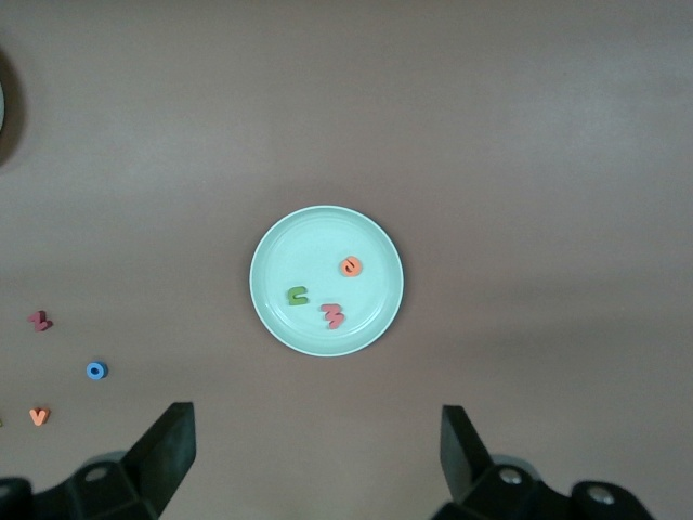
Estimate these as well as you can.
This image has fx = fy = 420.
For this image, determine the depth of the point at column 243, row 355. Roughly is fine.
59 cm
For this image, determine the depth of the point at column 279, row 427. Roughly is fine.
60 cm
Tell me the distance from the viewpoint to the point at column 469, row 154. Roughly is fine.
54 cm
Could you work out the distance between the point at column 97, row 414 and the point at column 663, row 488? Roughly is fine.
83 cm
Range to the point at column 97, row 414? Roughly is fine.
61 cm
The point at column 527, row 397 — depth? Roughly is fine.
58 cm
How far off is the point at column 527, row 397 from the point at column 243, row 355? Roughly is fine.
40 cm
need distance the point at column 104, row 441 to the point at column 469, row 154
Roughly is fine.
66 cm
